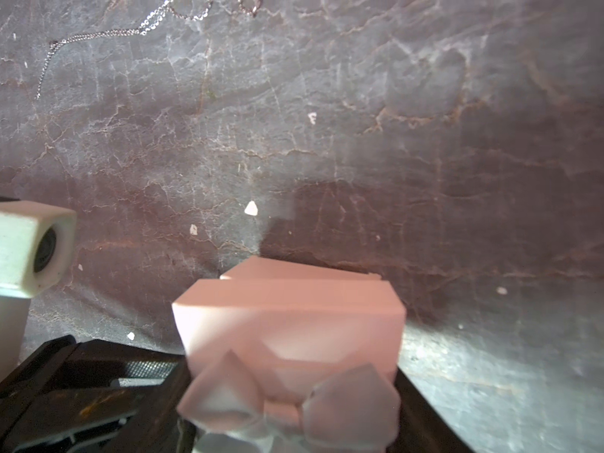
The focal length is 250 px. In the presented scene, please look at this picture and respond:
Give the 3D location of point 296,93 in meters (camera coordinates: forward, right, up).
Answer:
(0.134, -0.003, 0.066)

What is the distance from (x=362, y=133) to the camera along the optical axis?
12.7 centimetres

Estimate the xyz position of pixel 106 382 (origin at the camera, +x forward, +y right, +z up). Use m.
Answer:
(0.121, -0.099, -0.073)

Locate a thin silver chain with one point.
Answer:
(99, 36)

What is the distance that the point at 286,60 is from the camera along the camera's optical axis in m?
0.134

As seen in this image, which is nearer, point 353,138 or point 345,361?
point 345,361

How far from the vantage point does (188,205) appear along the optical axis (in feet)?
0.551

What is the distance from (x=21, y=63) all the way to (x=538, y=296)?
410 millimetres

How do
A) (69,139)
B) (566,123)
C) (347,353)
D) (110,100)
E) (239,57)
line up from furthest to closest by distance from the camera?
(69,139) → (110,100) → (239,57) → (566,123) → (347,353)

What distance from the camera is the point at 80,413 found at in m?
0.091

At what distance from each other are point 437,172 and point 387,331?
0.075 m

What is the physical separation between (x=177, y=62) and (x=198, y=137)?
47mm

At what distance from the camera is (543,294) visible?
0.113 metres

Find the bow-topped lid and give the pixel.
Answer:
[288,314]

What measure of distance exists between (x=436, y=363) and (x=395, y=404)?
0.071m

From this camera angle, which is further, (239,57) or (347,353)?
(239,57)

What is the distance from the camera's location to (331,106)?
0.130 meters

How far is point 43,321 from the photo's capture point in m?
0.253

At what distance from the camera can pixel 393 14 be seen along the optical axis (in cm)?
11.6
